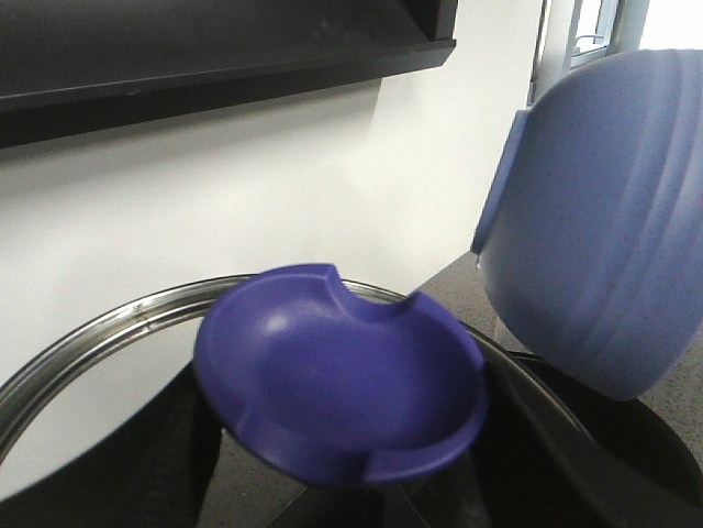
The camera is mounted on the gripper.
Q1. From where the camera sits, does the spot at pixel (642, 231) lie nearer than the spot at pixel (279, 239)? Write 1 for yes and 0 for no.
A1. 1

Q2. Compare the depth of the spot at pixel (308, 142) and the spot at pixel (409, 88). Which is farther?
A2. spot at pixel (409, 88)

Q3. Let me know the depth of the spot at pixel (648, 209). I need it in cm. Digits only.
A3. 15.9

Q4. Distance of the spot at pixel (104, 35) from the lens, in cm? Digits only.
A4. 25.8

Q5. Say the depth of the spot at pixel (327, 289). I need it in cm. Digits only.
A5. 13.1

